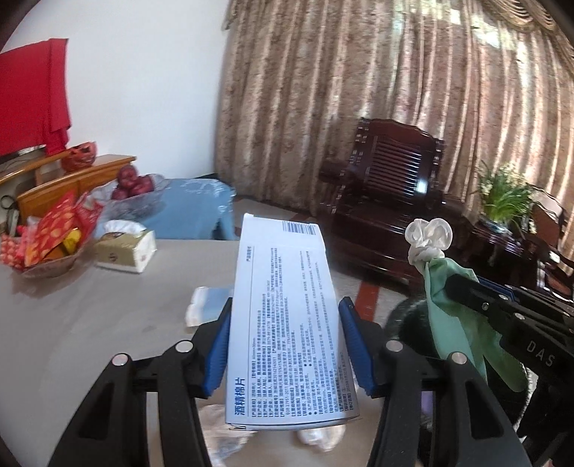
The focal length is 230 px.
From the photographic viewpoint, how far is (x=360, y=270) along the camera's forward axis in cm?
138.4

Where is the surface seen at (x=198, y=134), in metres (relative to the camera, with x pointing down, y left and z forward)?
(-1.038, 0.922, 2.123)

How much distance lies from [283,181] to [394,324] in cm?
195.3

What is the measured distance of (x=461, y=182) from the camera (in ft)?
4.733

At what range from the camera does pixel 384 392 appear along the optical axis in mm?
60

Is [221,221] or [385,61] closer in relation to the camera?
[221,221]

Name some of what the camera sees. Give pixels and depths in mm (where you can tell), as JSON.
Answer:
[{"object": "white cardboard box", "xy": [285, 309], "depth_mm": 106}, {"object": "tissue box", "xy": [126, 249], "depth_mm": 347}, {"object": "grey table", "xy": [83, 317]}, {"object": "snack bowl", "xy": [49, 246]}]

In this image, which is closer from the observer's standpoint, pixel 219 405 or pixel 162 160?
pixel 219 405

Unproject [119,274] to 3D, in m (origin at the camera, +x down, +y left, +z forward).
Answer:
(0.076, 0.323, 0.352)

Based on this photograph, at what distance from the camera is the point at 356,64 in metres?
1.498

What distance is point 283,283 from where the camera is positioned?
0.119 meters

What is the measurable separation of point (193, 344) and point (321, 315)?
2.40 inches

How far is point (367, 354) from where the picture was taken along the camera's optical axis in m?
0.072

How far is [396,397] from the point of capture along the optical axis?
0.049 m

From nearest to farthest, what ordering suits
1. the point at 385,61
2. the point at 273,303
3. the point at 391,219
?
the point at 273,303 < the point at 391,219 < the point at 385,61

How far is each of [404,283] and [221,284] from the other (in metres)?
1.262

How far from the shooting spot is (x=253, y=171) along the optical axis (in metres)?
2.237

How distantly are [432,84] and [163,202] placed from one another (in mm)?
2020
